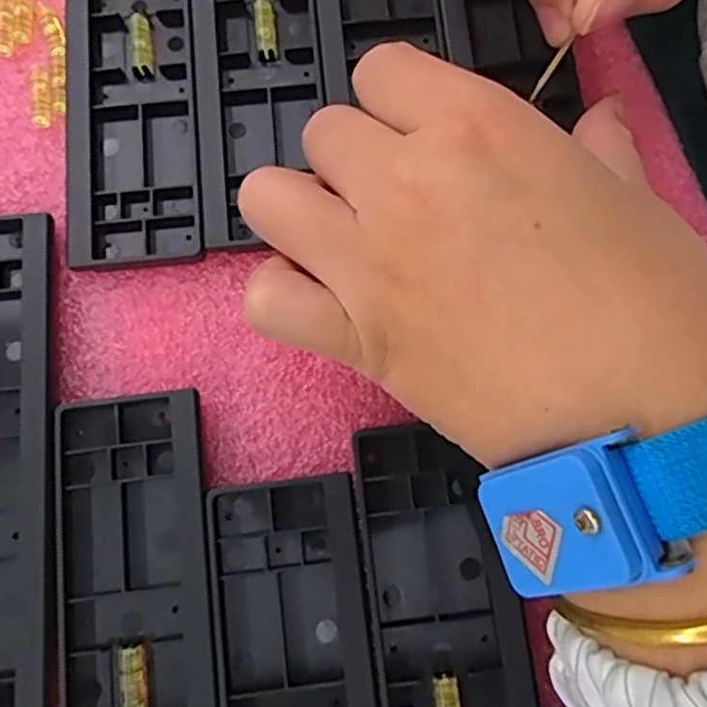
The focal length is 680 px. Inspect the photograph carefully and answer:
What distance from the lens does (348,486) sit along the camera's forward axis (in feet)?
0.653

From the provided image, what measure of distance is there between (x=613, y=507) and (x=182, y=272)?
14.9cm

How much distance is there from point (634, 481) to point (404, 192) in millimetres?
78

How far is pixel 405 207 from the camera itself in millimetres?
152

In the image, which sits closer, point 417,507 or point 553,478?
point 553,478

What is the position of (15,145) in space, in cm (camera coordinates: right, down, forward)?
(-11.4, -7.1, 22.8)

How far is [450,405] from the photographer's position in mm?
158

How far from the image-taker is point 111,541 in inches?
7.82

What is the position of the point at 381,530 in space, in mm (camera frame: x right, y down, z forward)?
(8, 50, 197)

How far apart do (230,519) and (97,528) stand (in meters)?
0.038

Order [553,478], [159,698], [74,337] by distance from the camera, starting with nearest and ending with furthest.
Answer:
[553,478] → [159,698] → [74,337]

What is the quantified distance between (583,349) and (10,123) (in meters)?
0.203

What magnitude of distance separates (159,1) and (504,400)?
0.190 m

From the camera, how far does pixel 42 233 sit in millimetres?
215

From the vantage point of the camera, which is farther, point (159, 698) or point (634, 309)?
point (159, 698)

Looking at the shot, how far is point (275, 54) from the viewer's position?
230mm

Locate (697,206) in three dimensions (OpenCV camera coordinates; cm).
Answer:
(11.4, -4.9, 22.1)

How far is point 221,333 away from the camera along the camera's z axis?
21.6 cm

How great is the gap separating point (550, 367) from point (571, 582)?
0.042 m

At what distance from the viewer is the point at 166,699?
0.629ft

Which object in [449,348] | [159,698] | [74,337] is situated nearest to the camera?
[449,348]

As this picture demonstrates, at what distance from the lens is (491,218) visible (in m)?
0.145

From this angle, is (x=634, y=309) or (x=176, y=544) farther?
(x=176, y=544)
